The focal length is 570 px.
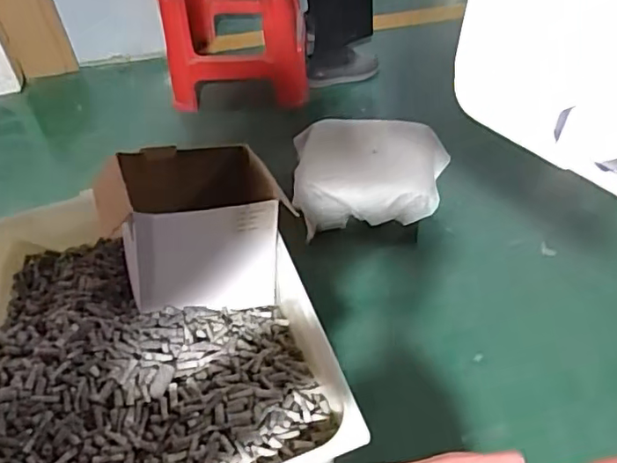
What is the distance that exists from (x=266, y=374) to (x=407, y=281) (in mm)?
711

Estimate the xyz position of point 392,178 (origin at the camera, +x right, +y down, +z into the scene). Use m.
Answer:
(0.167, -0.105, 1.110)

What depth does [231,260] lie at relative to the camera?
50.7cm

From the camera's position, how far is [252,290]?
0.537 m

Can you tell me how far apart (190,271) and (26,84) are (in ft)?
4.837

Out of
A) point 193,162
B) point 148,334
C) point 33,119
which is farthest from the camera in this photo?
point 33,119

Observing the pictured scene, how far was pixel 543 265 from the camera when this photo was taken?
112.3cm

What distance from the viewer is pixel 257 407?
448 mm

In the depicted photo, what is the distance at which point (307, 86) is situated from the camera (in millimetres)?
1527

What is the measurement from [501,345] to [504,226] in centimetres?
24.6

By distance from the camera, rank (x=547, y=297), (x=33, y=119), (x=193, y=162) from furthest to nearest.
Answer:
(x=33, y=119)
(x=547, y=297)
(x=193, y=162)

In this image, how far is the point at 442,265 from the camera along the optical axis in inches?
45.45

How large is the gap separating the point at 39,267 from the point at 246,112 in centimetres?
100.6

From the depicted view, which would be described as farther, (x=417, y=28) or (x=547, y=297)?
(x=417, y=28)

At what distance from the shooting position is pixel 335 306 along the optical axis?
3.697 ft

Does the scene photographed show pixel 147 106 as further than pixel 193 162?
Yes

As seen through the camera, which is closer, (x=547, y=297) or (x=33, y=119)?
(x=547, y=297)

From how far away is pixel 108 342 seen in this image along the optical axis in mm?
475

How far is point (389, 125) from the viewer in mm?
1145

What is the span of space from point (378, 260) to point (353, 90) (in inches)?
24.56

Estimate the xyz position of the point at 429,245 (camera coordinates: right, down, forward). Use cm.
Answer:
(25.2, 2.8, 117.3)

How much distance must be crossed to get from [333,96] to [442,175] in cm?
54.0

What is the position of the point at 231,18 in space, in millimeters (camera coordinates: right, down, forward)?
(-230, -637, 1713)
